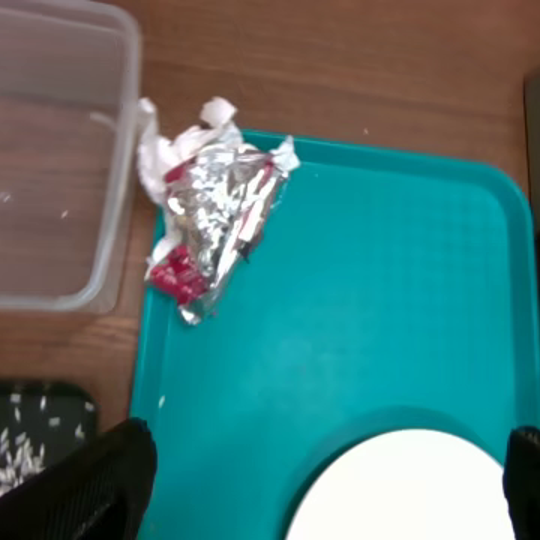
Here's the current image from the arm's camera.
Should a rope on the teal tray near (x=368, y=338) be pulled leftwards to centre it in the frame? Yes.
If I add a logo on one half, which half makes it overlap the part of the teal tray near (x=368, y=338), left or right? Right.
